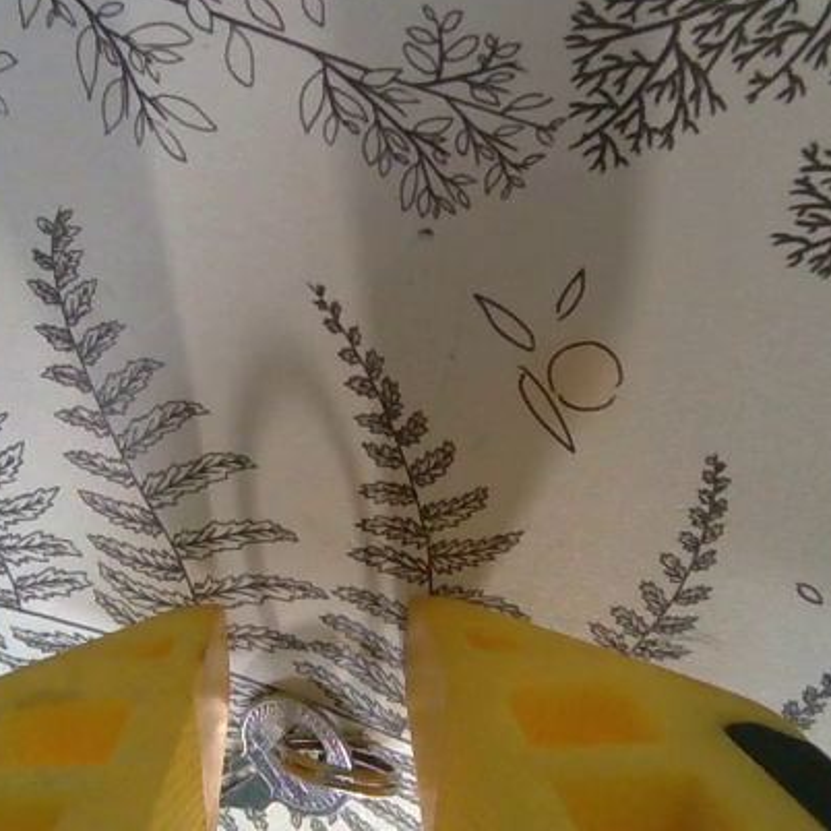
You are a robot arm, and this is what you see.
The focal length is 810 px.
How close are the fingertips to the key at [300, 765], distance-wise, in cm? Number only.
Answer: 2.1
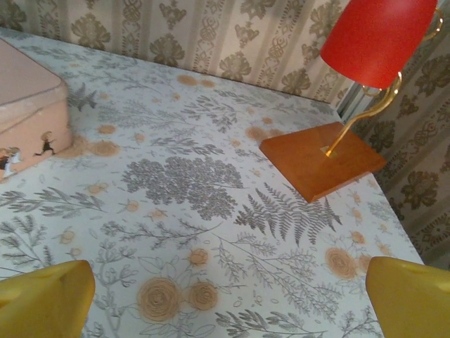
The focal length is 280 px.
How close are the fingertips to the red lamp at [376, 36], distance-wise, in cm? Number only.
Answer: 25.9
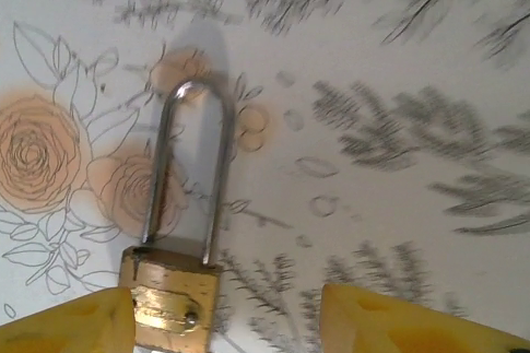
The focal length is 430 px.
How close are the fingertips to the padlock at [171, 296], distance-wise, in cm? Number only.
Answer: 3.4
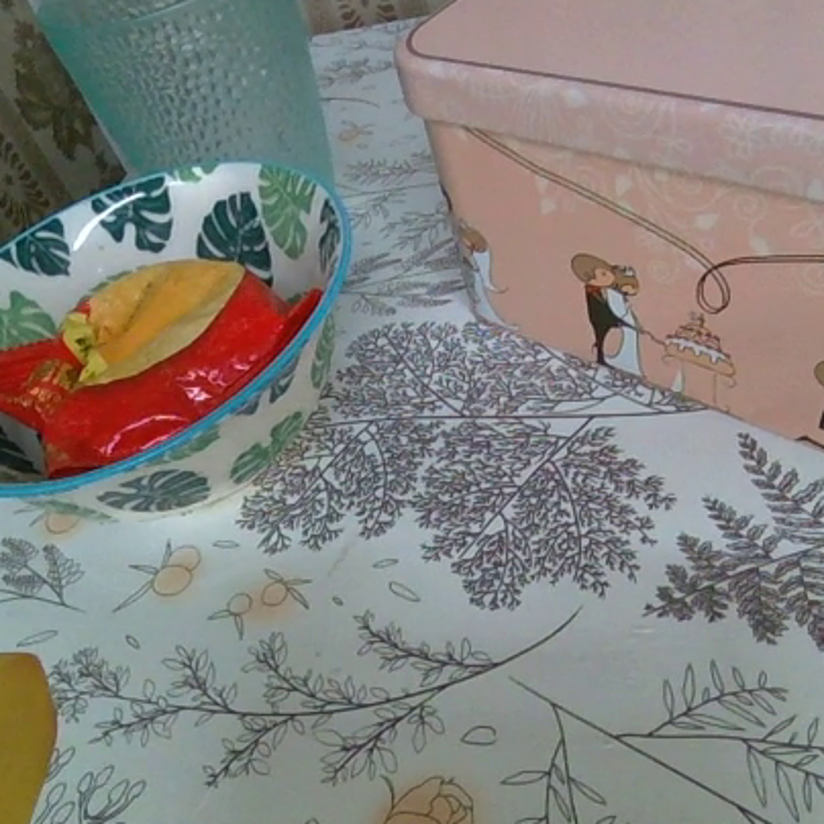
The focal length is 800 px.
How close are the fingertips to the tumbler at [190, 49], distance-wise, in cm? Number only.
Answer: 19.8
